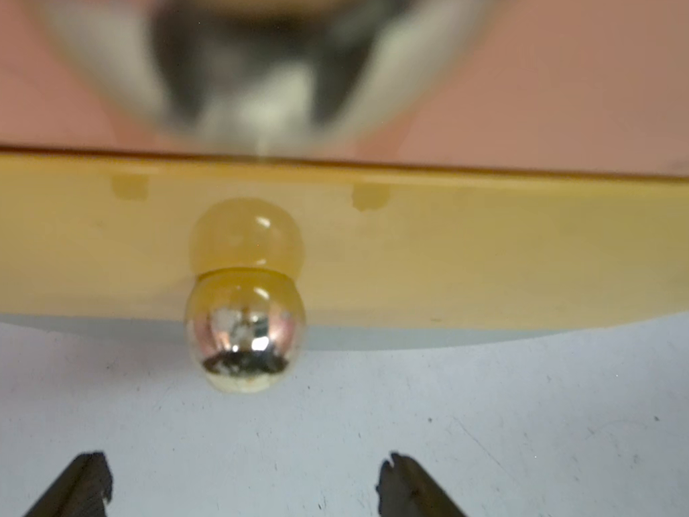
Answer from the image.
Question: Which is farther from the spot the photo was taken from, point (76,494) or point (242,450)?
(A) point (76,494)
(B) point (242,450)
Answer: B

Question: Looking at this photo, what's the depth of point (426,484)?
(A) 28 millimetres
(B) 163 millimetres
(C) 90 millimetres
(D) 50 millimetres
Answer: C

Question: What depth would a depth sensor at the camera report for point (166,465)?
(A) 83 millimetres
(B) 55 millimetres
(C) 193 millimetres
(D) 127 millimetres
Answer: C

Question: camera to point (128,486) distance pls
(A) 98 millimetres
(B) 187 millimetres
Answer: B

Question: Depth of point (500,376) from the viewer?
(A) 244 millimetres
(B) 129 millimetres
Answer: A

